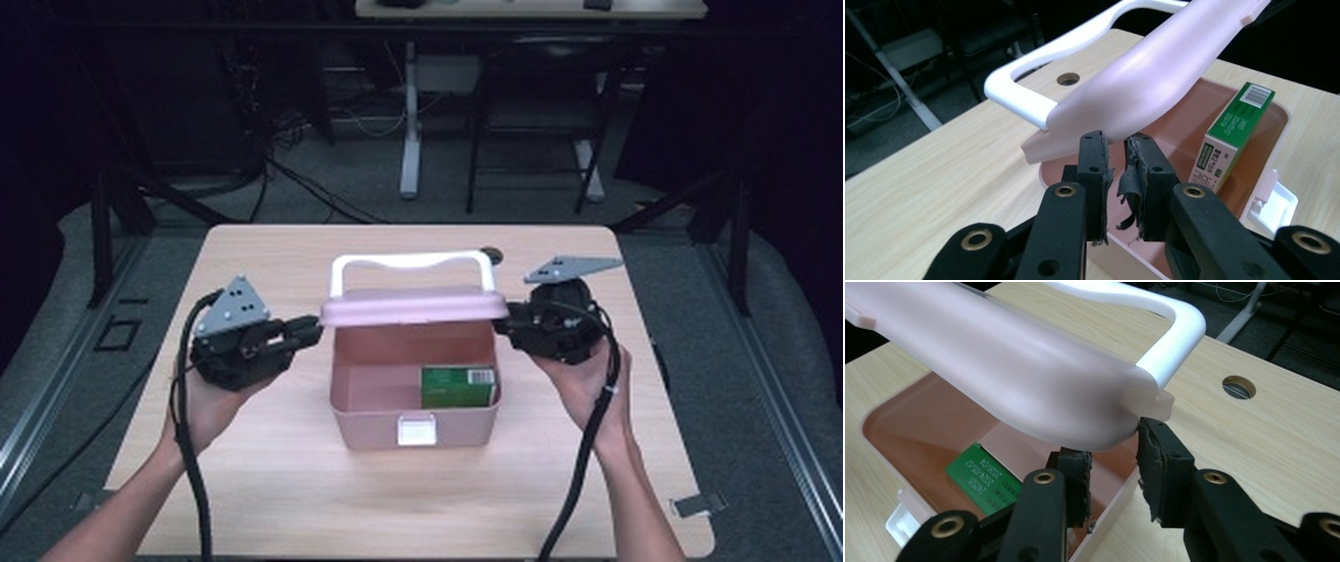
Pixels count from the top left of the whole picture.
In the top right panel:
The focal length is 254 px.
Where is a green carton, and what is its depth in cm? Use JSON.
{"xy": [1232, 137], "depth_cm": 20.8}
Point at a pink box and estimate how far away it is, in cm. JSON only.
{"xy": [1281, 124], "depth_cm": 24.8}
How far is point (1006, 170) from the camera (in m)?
0.386
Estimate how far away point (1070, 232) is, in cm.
5.5
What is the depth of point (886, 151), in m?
1.330
